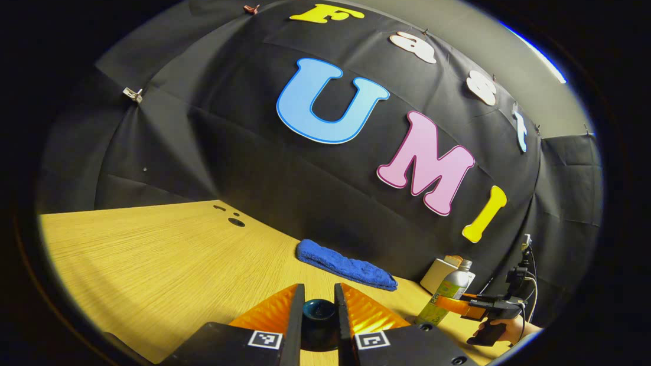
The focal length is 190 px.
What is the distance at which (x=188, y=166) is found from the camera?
542 mm

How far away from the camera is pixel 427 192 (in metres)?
0.64

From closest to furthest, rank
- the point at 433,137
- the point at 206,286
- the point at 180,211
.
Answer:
the point at 206,286 < the point at 180,211 < the point at 433,137

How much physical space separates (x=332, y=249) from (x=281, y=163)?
37.7 cm

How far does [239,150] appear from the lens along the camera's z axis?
0.57m

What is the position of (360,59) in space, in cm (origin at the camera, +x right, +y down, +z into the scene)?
(13.3, -54.2, 57.8)

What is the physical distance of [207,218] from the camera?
0.43 meters

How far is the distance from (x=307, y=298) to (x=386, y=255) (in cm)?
48.8

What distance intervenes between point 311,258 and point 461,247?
28.18 inches

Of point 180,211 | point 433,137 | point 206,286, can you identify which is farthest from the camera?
point 433,137

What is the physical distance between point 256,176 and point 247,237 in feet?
0.78

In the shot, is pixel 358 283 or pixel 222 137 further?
pixel 222 137

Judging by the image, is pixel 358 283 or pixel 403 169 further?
pixel 403 169

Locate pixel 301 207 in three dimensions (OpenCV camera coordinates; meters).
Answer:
(-0.079, 0.091, 0.622)

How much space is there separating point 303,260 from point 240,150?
432mm

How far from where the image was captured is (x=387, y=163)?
2.045 feet

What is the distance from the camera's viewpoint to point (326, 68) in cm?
56.3

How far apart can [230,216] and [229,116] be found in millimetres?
374

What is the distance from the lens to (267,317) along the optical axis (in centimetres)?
7.6

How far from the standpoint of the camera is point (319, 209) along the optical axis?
24.55 inches

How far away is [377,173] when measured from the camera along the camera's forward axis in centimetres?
62.0

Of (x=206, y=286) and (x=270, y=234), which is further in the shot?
(x=270, y=234)

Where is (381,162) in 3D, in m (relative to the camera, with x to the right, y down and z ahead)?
(0.188, -0.080, 0.621)
